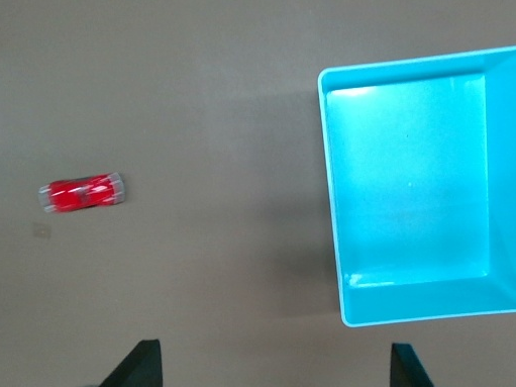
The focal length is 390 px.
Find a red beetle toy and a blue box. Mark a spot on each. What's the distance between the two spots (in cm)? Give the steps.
Red beetle toy: pixel (62, 196), depth ≈ 55.5 cm
Blue box: pixel (427, 135), depth ≈ 55.2 cm
Offset across the image ≈ 52.8 cm
Depth offset = 55.5 - 55.2 = 0.3 cm
Straight-line distance = sqrt(offset across the image^2 + depth offset^2) = sqrt(52.8^2 + 0.3^2) = 52.8 cm
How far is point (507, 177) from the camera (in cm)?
50.7
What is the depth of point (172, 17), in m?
0.534
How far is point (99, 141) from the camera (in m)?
0.571
